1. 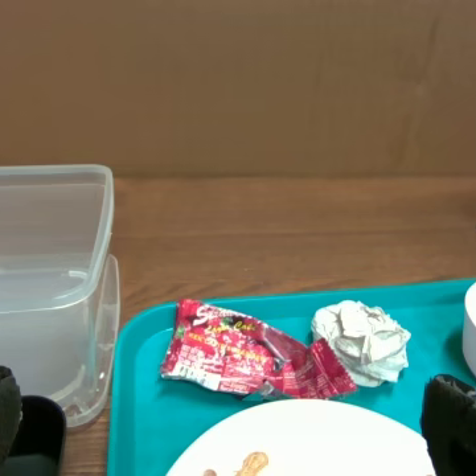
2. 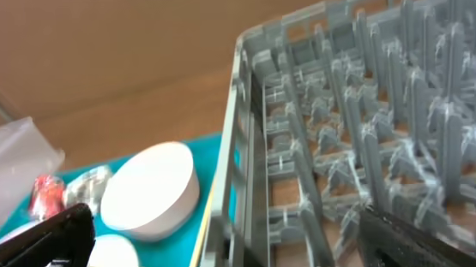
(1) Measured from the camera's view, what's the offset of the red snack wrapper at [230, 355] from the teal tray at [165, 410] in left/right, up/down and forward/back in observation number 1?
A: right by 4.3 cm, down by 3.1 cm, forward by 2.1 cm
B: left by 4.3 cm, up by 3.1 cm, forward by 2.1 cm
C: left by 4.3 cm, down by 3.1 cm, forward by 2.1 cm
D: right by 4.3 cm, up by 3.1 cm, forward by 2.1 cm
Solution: D
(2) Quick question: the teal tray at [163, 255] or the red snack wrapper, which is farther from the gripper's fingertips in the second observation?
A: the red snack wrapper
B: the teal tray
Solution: A
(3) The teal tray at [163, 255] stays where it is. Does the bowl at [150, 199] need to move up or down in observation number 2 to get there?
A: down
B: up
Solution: A
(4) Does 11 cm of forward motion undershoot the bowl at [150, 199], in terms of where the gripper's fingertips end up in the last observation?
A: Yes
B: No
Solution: A
